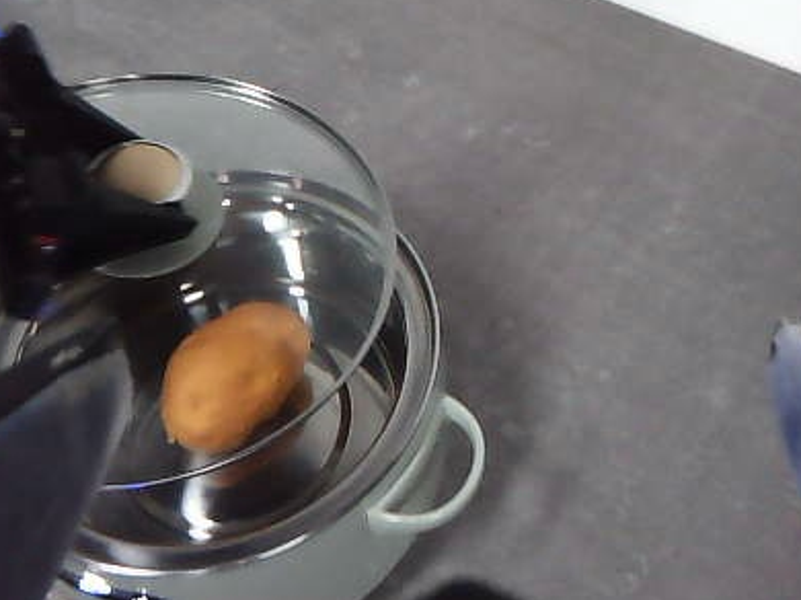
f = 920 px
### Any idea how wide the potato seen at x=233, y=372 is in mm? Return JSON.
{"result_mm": 63}

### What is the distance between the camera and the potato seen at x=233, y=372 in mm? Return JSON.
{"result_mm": 505}

